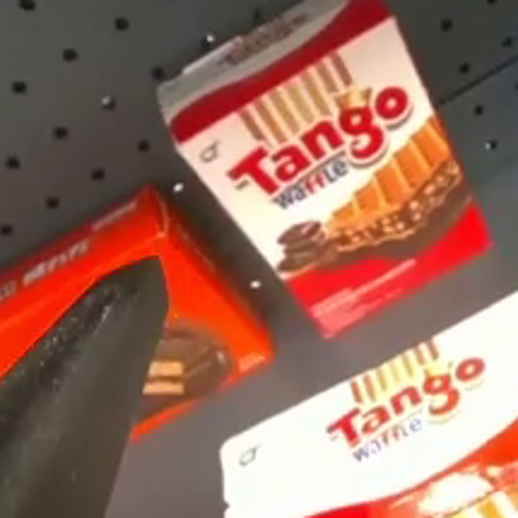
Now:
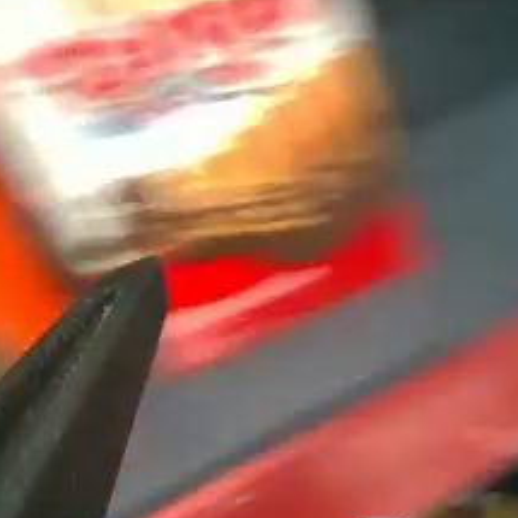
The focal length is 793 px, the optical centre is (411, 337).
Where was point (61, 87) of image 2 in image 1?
out of view
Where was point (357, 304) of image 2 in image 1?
out of view
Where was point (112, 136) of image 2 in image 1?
out of view
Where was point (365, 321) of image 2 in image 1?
out of view
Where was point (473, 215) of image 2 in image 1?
out of view
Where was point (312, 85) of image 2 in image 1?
out of view
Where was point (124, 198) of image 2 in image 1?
out of view
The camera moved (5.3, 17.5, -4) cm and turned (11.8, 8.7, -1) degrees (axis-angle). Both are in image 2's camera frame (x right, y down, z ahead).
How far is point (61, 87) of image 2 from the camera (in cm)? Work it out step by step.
In image 1: out of view, so can't triangulate
Depth by eye: about 20.9 cm
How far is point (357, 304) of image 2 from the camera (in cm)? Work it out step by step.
In image 1: out of view, so can't triangulate
Depth by eye: about 28.5 cm
